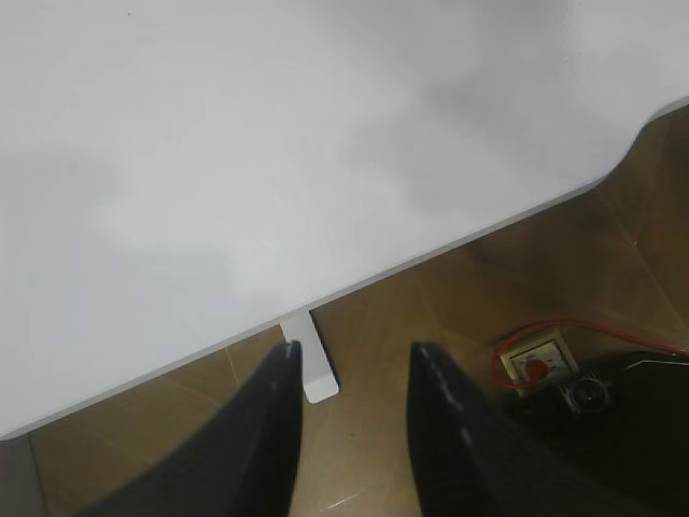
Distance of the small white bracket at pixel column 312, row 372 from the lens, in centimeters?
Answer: About 97.8 cm.
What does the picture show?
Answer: A large white surface with a curved edge stands above a brown tiled floor, with a floor box and cables at the right and two dark, blurry gripper fingers in front.
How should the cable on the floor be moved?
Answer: Lift it gently, without pulling hard.
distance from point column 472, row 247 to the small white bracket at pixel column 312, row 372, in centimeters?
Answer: About 38.9 cm.
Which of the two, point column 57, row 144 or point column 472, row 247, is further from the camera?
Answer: Point column 472, row 247.
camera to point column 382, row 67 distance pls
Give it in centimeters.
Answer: About 34.5 cm.
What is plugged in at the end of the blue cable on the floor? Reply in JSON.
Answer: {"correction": "The cable on the floor is red or orange, not blue", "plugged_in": "can't tell for sure"}
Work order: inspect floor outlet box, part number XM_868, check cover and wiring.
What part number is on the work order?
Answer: XM_868
